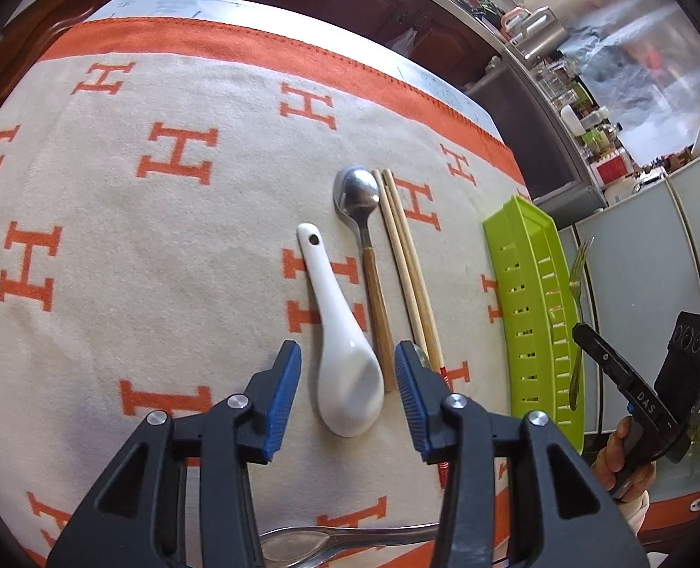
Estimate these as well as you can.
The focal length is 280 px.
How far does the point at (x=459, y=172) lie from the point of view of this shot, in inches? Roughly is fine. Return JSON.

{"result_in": 11}

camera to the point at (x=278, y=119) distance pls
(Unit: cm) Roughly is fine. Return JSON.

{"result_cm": 17}

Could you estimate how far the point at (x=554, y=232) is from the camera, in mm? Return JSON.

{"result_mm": 279}

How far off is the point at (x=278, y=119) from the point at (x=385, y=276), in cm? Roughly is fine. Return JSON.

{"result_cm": 13}

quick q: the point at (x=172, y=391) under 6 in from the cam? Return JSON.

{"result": true}

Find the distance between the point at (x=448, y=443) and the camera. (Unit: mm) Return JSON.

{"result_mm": 67}

